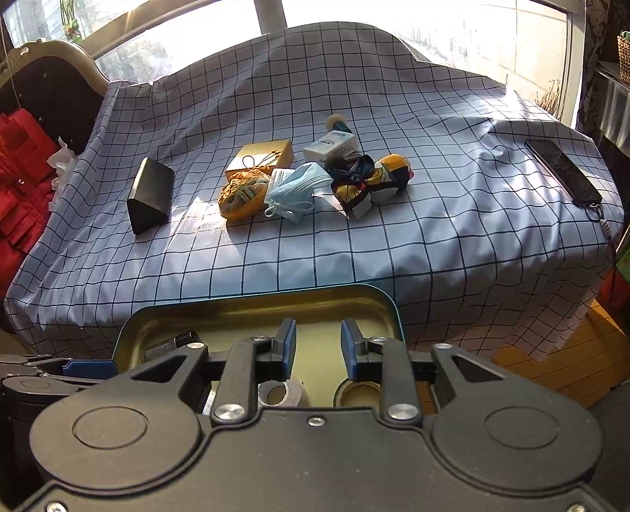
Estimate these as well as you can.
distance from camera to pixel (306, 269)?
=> Looks like 30.7 centimetres.
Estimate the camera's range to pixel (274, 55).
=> 52.3 centimetres, roughly.
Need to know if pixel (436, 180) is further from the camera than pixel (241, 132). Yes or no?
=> No
